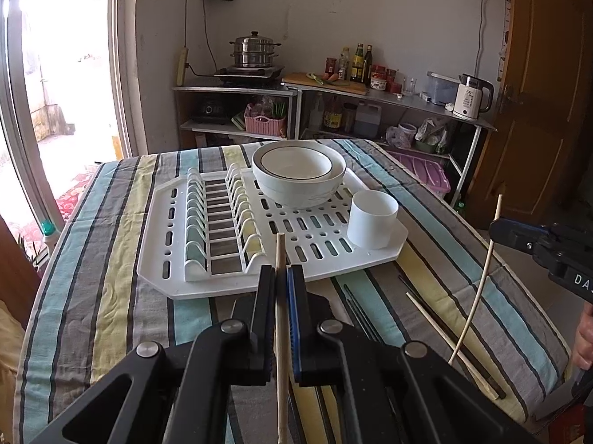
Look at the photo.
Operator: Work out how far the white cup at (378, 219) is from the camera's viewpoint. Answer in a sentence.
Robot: Relative to the camera, the white cup at (378, 219) sits at a depth of 0.346 m.
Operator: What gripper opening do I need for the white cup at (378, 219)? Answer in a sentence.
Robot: The white cup at (378, 219) is roughly 0.064 m across.
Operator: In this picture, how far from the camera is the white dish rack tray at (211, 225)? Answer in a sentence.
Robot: The camera is separated from the white dish rack tray at (211, 225) by 0.411 m.
